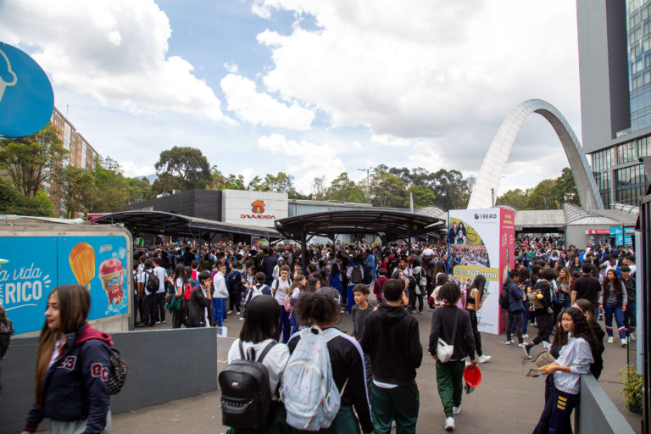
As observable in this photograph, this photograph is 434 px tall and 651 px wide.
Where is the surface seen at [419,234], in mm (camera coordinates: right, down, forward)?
(3753, 696, 15773)

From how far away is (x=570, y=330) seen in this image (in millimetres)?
3723

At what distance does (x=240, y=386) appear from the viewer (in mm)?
2141

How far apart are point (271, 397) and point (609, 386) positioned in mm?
6039

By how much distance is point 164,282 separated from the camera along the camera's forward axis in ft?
32.6

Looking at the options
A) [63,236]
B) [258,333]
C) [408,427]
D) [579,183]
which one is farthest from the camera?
[579,183]

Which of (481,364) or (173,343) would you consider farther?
(481,364)

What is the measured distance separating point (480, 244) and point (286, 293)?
482 centimetres

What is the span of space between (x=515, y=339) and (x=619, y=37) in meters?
72.6

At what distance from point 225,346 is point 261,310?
482cm

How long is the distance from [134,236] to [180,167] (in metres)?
54.7

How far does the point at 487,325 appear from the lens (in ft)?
30.0

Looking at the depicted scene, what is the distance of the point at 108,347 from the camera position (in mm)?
2346

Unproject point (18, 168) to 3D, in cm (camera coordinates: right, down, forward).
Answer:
(-2951, -468, 3781)

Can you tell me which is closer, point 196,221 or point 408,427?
point 408,427

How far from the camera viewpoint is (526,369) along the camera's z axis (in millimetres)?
6730

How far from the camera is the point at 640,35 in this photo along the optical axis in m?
49.8

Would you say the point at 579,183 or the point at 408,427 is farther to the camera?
the point at 579,183

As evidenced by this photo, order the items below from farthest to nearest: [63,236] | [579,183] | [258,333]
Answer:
[579,183] → [63,236] → [258,333]

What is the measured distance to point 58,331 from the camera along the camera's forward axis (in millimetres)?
2293

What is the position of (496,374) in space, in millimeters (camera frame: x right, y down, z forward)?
(2813, 2590, 6484)

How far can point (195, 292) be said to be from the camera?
7.03 m

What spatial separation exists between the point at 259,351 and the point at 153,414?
3.31 meters
